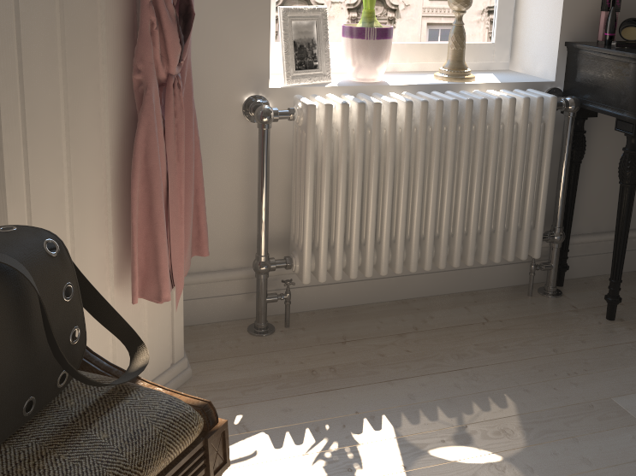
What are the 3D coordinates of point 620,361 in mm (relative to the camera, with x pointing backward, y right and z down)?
(-2137, 833, 336)

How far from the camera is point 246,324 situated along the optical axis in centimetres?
227

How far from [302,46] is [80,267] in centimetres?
95

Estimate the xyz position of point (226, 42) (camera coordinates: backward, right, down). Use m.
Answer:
(-2.01, -0.25, -0.53)

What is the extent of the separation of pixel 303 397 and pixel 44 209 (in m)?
0.82

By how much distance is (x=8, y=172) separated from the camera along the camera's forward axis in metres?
1.33

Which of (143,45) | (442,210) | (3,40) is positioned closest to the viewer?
(3,40)

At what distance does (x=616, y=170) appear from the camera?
2.58 m

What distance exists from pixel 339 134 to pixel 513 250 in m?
0.70

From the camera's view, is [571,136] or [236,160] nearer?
[236,160]

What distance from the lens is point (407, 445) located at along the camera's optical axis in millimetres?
1755

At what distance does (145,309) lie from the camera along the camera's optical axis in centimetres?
179

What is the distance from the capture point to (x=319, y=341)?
2188 millimetres

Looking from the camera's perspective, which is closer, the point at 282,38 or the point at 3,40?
the point at 3,40

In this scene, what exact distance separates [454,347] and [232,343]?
62 centimetres

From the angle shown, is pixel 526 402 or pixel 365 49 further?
pixel 365 49

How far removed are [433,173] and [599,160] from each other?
0.73 meters

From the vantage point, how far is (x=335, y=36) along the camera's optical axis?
7.74ft

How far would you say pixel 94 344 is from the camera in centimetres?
165

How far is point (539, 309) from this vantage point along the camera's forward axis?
7.95 ft

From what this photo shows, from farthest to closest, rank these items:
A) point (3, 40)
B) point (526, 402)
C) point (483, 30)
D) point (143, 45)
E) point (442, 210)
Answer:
point (483, 30) → point (442, 210) → point (526, 402) → point (143, 45) → point (3, 40)

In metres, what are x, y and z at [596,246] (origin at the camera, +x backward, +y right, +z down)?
(-2.65, 0.97, 0.03)

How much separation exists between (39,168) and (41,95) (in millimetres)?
137
